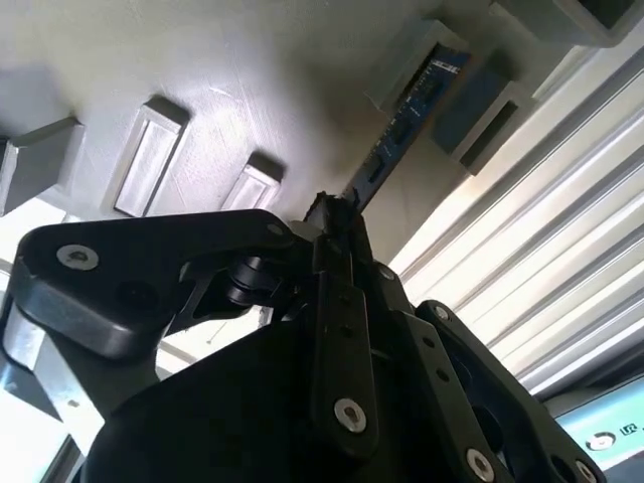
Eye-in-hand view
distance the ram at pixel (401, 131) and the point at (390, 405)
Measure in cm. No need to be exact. approximately 9 cm
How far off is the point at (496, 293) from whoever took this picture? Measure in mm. approximately 230 mm
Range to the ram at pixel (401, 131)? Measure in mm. approximately 136 mm
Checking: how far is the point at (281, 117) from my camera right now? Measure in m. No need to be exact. approximately 0.17 m
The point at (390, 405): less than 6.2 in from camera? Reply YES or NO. YES
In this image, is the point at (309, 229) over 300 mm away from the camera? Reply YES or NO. NO
